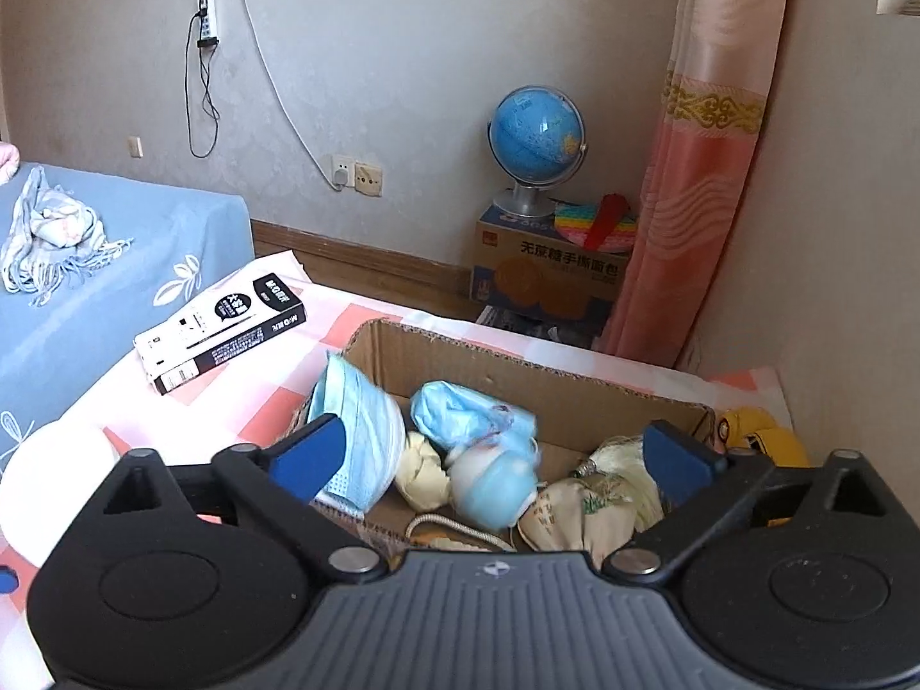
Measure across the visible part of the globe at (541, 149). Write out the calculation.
Physical size ≈ 19.2 cm
Opposite edges: (495, 155), (586, 145)
Apparent size = √((586 − 495)² + (155 − 145)²) = 92 px
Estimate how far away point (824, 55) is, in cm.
39.6
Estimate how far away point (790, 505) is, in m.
0.075
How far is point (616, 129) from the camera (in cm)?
103.8
